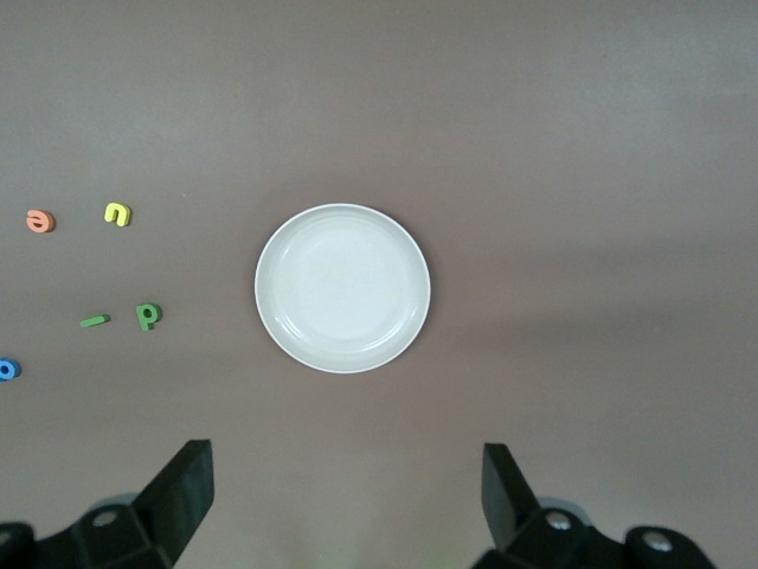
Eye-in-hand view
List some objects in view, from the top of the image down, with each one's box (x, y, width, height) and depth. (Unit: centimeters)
- white plate: [255, 204, 176, 169]; 53.6 cm
- blue plastic letter: [0, 358, 21, 24]; 56.3 cm

